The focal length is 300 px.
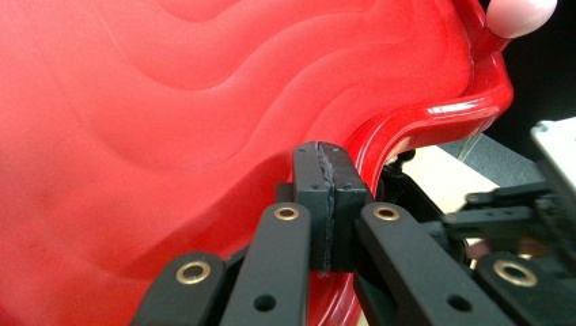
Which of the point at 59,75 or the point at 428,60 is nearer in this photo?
the point at 59,75

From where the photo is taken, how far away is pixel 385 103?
143 millimetres

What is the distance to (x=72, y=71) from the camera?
84mm

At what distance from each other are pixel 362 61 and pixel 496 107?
0.074 metres

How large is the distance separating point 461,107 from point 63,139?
15.9 cm

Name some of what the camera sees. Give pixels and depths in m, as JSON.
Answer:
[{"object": "red lip", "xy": [435, 116], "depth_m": 0.135}]

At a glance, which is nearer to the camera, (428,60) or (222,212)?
(222,212)

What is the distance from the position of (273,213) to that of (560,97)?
1360 millimetres

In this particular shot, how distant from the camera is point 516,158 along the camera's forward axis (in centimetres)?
136.3

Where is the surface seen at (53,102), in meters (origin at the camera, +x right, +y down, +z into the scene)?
(-0.065, -0.017, 0.081)

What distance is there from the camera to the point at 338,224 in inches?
3.17

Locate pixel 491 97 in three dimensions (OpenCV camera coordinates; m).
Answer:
(0.103, -0.034, 0.149)

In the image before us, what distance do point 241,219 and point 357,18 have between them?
0.374 ft

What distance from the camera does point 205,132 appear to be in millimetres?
101

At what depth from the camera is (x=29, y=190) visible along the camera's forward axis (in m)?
0.076

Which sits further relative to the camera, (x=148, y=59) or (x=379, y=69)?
(x=379, y=69)

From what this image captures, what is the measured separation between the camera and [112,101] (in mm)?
88

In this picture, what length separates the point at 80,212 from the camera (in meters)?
0.081
